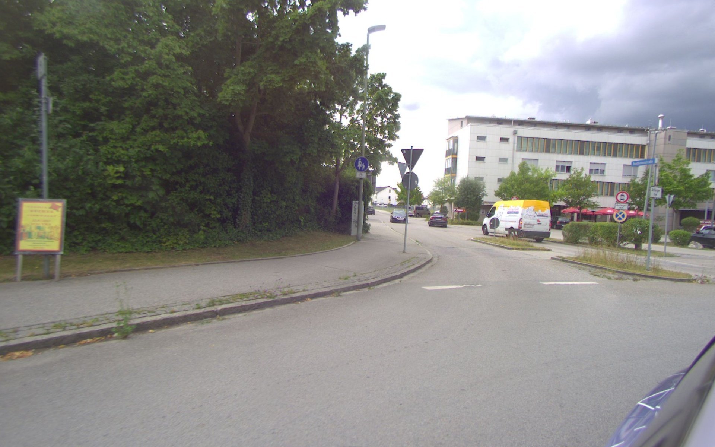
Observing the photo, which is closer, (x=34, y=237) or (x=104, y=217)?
(x=34, y=237)

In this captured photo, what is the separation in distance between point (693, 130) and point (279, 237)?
70944mm

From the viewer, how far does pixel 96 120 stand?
870 cm

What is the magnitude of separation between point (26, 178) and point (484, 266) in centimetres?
1049

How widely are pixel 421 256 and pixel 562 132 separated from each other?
171 feet

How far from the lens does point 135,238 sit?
8.29 metres

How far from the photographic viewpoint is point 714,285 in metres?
8.61

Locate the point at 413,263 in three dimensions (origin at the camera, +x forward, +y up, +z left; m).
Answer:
(9.49, -1.10, -1.56)

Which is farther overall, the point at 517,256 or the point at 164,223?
the point at 517,256

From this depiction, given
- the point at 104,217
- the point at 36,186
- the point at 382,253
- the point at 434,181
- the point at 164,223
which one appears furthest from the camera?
the point at 434,181

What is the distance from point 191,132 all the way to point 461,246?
12.1 m

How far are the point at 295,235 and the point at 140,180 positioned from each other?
625 cm

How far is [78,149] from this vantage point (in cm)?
726

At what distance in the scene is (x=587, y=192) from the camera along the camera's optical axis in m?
45.8

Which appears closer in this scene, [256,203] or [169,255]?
[169,255]

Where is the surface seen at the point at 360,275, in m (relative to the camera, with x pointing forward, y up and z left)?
(7.56, -1.09, -0.15)

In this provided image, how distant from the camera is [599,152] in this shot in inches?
2128

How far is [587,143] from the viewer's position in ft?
176

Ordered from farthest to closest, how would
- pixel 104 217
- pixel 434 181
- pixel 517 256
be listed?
1. pixel 434 181
2. pixel 517 256
3. pixel 104 217

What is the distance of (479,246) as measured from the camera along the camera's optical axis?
16.5 metres

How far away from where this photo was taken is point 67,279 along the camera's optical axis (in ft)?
19.0

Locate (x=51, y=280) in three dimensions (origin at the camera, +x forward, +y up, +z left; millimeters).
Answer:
(5676, -908, 4616)

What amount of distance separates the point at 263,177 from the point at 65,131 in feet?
16.2
